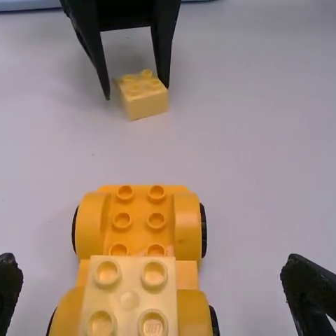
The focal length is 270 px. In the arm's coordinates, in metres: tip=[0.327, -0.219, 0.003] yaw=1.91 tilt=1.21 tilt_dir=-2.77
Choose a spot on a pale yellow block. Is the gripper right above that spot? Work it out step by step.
Pale yellow block: pixel (129, 297)
Going straight down, the gripper lands at: (149, 270)
Offset right in the image ≈ -0.007 m
Offset up in the image ≈ -0.008 m
Image right, in the arm's axes = (cos(yaw), sin(yaw)) = (cos(1.91), sin(1.91)) = (-0.333, 0.943)
Image up, in the arm's axes = (-sin(yaw), cos(yaw)) = (-0.943, -0.333)
Move = offset right · image right + offset up · image up = -0.007 · (-0.333, 0.943) + (-0.008) · (-0.943, -0.333) = (0.010, -0.004) m
New position = tip + move = (0.327, -0.219) + (0.010, -0.004) = (0.337, -0.223) m
Distance to move = √(0.010² + (-0.004)²) = 0.011 m
Lined up (within 0.02 m)? 0.011 < 0.02, so yes
